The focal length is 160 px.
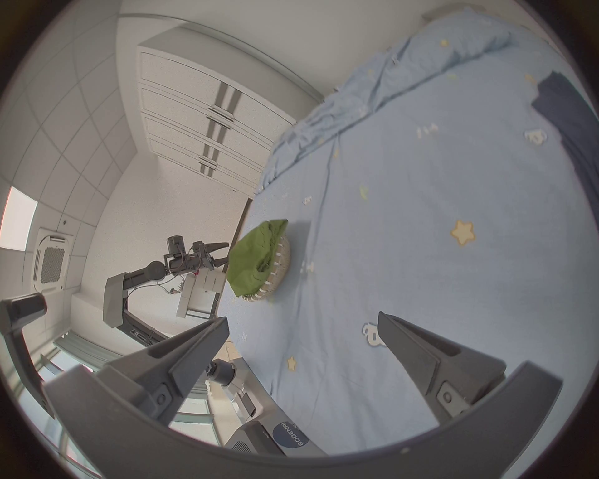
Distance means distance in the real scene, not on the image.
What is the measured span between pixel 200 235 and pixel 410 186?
342.8 cm

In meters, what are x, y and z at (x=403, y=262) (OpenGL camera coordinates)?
(0.166, -0.035, -0.228)

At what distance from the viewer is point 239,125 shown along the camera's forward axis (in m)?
1.18

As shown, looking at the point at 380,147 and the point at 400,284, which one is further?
the point at 380,147

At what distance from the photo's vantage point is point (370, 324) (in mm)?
233

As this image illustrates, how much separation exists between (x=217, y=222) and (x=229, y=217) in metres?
0.28

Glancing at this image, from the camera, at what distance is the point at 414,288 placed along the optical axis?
0.658 ft

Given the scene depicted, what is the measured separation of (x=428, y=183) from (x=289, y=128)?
49.95 inches

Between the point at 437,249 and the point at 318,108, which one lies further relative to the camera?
the point at 318,108

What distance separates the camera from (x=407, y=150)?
0.28 metres

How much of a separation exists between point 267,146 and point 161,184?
2.69 metres

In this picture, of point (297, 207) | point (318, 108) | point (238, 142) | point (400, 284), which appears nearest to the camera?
point (400, 284)

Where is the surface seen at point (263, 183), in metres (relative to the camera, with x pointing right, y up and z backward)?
(-0.254, 0.403, -1.104)

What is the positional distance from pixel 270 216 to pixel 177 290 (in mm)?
3265

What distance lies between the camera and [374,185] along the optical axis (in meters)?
0.33

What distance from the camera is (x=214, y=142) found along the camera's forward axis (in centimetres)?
142.2

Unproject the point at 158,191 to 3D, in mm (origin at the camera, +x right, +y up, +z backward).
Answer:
(-2782, 969, -2484)

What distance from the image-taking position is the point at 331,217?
0.41 m

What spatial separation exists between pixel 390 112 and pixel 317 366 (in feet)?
2.18

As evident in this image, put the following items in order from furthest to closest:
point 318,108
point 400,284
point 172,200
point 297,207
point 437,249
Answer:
point 172,200 → point 318,108 → point 297,207 → point 400,284 → point 437,249

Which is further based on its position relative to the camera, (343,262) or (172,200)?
(172,200)

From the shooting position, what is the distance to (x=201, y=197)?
2939mm

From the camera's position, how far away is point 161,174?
250.3cm
